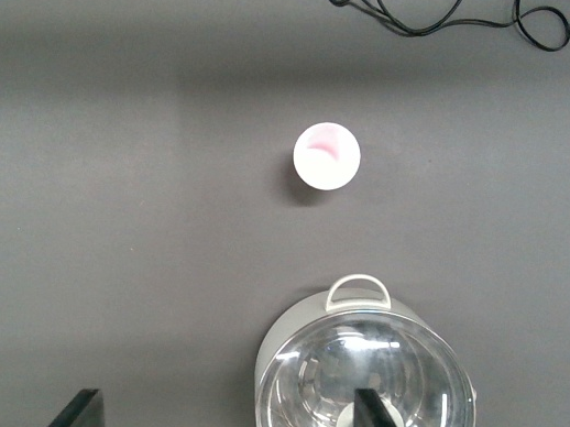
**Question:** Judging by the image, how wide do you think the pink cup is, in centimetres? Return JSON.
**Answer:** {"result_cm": 8.5}

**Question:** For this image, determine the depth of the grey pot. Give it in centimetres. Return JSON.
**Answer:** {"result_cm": 58.0}

